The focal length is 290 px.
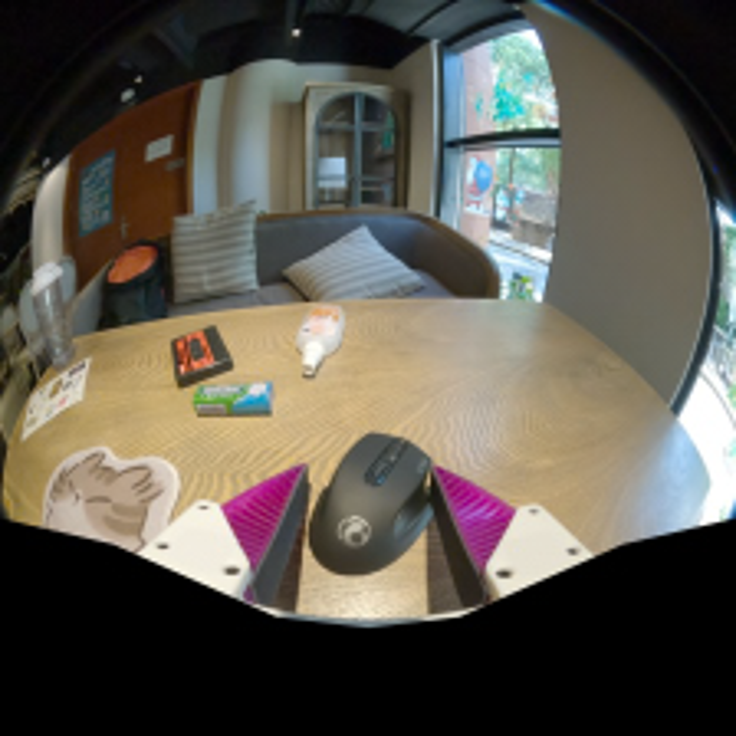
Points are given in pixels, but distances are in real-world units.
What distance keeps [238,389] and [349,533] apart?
0.189 metres

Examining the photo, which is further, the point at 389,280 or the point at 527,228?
the point at 527,228

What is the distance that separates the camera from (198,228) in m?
1.009

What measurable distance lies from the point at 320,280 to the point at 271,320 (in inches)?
26.57

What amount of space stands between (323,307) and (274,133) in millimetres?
2422

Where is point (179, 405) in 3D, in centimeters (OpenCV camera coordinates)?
(-21.4, 4.4, 27.2)

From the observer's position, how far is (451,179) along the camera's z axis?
5.399ft

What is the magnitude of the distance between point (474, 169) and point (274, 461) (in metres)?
1.979

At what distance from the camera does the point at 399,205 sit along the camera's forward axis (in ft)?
6.975

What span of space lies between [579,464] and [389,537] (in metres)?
0.208

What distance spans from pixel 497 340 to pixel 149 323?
0.651 meters

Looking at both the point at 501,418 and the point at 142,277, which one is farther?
the point at 142,277

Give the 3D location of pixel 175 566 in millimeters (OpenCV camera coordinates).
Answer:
(-61, 63, 56)

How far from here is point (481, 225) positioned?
156.7 centimetres

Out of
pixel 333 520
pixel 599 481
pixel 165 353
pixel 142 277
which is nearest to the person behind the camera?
pixel 333 520

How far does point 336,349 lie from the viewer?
0.379 m

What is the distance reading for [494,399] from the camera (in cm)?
30.0

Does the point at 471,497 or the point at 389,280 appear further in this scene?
the point at 389,280

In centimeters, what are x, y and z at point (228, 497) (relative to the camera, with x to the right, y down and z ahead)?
(-11.0, 10.3, 19.0)

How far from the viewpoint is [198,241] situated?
102.4cm

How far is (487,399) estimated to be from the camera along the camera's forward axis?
0.302 metres

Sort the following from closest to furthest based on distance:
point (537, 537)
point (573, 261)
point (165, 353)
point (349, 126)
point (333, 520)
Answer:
point (537, 537) < point (333, 520) < point (165, 353) < point (573, 261) < point (349, 126)

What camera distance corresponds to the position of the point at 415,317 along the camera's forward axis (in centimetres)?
47.5
